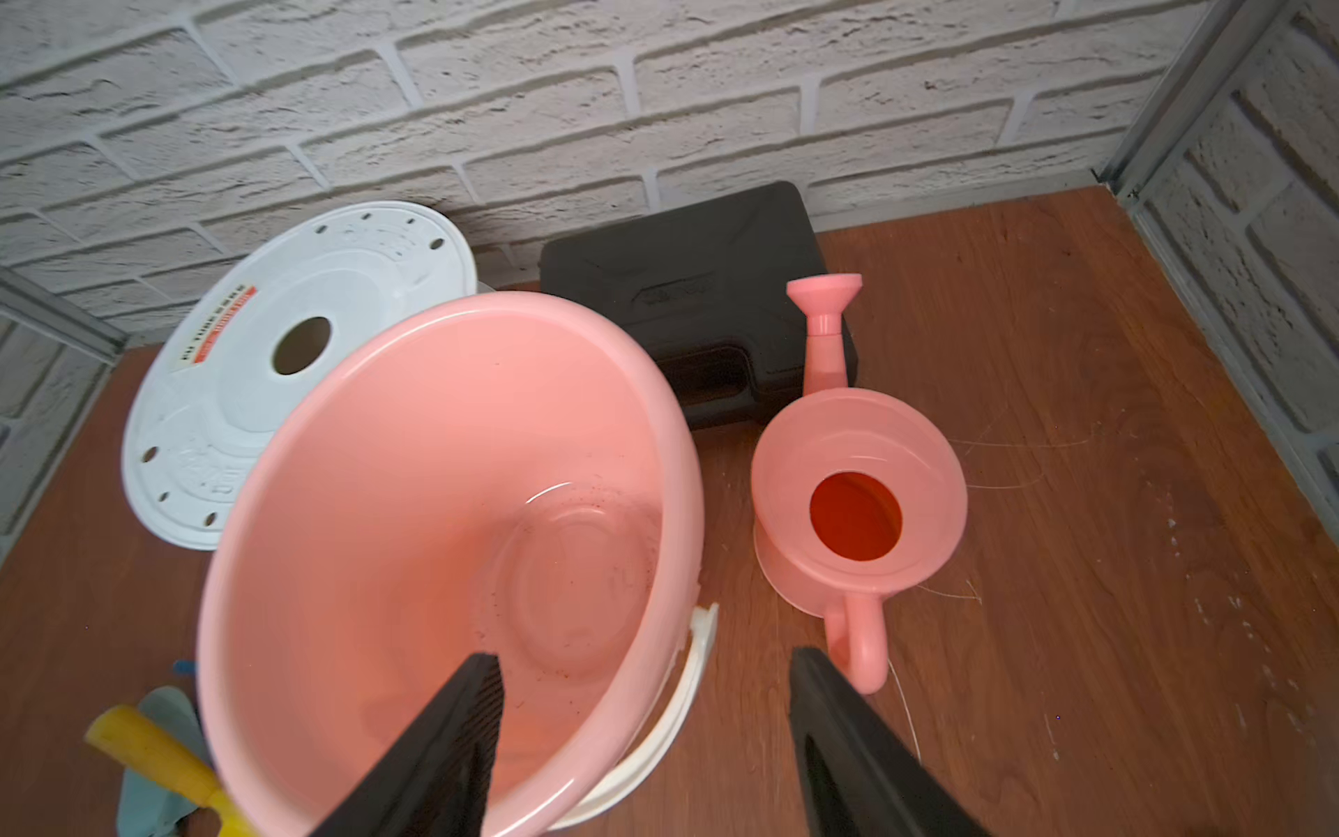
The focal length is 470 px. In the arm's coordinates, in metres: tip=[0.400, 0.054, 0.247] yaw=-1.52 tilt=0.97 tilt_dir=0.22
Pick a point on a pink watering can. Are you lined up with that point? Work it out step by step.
Pink watering can: pixel (858, 472)
Where the gripper would land if lowered straight down: (734, 679)
Offset right in the image ≈ 0.073 m
Offset up in the image ≈ 0.083 m
Image right, in the arm's axes = (cos(yaw), sin(yaw)) = (cos(-1.52), sin(-1.52)) = (0.051, -0.999)
Image up, in the arm's axes = (-sin(yaw), cos(yaw)) = (0.999, 0.051)
Move = offset right × image right + offset up × image up = 0.073 × (0.051, -0.999) + 0.083 × (0.999, 0.051) = (0.087, -0.069) m
New position = tip + move = (0.400, 0.054) + (0.087, -0.069) = (0.487, -0.015) m
Length of the move = √(0.087² + (-0.069)²) = 0.111 m
Lined up (within 0.02 m)? 0.111 ≥ 0.02, so no
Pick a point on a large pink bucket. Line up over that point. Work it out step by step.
Large pink bucket: pixel (471, 498)
Where the gripper would land if lowered straight down: (734, 679)
Offset right in the image ≈ -0.148 m
Offset up in the image ≈ 0.092 m
Image right, in the arm's axes = (cos(yaw), sin(yaw)) = (cos(-1.52), sin(-1.52)) = (0.051, -0.999)
Image up, in the arm's axes = (-sin(yaw), cos(yaw)) = (0.999, 0.051)
Move = offset right × image right + offset up × image up = -0.148 × (0.051, -0.999) + 0.092 × (0.999, 0.051) = (0.084, 0.153) m
New position = tip + move = (0.400, 0.054) + (0.084, 0.153) = (0.484, 0.207) m
Length of the move = √(0.084² + 0.153²) = 0.175 m
Lined up before moving (within 0.02 m)? 0.175 ≥ 0.02, so no
